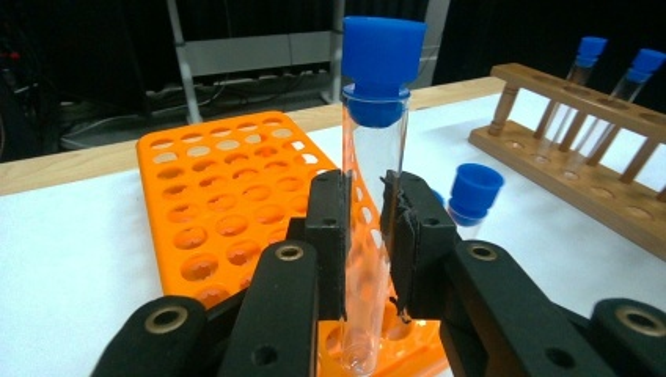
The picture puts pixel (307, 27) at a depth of 201.1 centimetres.
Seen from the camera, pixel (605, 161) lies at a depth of 36.6 centimetres.
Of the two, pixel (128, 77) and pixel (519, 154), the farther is pixel (128, 77).
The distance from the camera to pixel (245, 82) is 212.9 centimetres.
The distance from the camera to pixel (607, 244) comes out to 26.5 centimetres.
